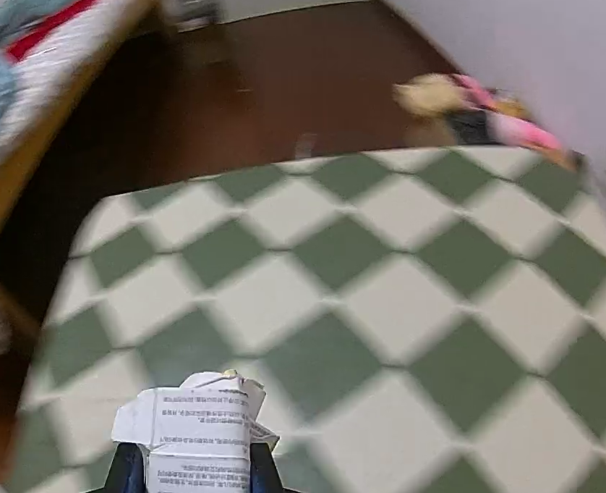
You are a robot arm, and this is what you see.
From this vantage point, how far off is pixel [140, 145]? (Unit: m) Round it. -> About 1.51 meters
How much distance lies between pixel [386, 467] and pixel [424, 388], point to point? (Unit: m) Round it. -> About 0.06 meters
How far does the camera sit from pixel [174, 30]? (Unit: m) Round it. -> About 2.39 meters
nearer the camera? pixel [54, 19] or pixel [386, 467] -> Pixel [386, 467]
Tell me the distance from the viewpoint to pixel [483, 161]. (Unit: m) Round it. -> About 0.47 meters
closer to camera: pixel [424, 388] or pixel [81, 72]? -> Pixel [424, 388]
